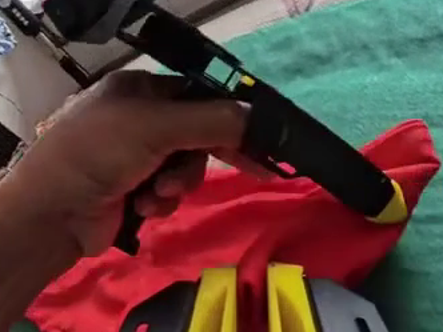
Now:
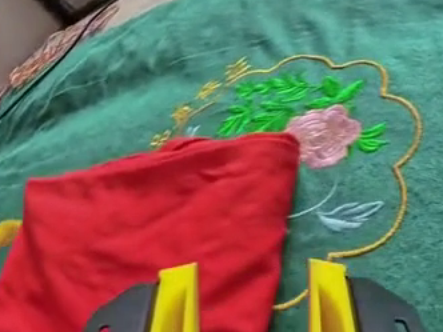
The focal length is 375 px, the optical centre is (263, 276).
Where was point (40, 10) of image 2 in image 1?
[62, 73]
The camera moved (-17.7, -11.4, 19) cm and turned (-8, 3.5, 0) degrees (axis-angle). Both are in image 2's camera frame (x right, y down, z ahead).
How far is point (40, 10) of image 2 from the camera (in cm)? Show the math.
Same point in image 1: (62, 73)
Lens distortion: too large to triangulate
Depth by eye ≈ 138.4 cm
